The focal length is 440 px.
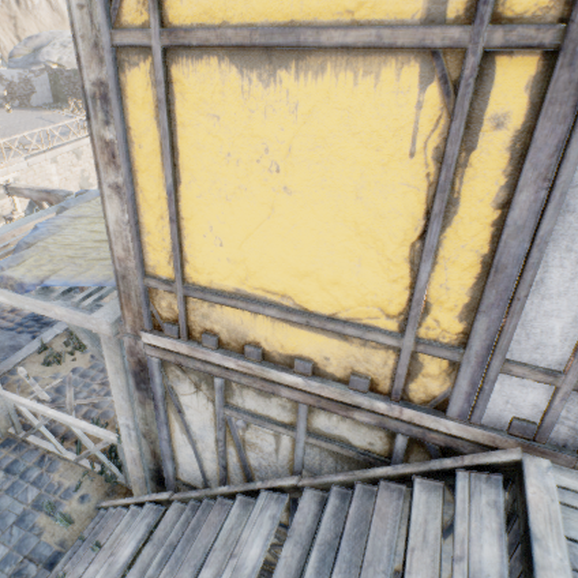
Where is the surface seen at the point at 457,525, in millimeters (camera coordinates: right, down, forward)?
(1005, 1441, 2772)

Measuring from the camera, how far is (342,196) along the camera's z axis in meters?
2.72

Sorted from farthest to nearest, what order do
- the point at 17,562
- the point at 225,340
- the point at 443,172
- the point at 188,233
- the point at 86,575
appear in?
the point at 17,562 > the point at 86,575 > the point at 225,340 > the point at 188,233 > the point at 443,172

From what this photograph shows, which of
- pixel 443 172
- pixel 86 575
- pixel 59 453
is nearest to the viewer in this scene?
pixel 443 172

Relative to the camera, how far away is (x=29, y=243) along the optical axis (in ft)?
17.5

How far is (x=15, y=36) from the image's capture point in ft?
170

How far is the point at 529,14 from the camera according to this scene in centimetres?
206

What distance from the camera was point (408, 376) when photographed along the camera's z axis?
10.4ft

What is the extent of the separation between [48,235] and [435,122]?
5.09 m

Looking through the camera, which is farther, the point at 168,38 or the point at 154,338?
the point at 154,338

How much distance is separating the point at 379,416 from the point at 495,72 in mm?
2297

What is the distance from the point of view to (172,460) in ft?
15.2

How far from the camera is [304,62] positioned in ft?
7.98

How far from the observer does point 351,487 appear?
142 inches

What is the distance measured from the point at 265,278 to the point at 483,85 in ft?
5.69

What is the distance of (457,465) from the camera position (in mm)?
3139

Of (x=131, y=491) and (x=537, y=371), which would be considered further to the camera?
(x=131, y=491)

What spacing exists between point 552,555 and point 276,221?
2.40m

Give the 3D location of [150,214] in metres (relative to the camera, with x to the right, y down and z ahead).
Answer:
(-1.08, -0.57, 3.27)

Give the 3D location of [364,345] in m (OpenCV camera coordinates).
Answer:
(0.52, 0.40, 3.17)

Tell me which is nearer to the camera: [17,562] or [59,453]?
[17,562]

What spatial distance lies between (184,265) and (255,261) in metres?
0.63

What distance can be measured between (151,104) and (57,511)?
5360 millimetres
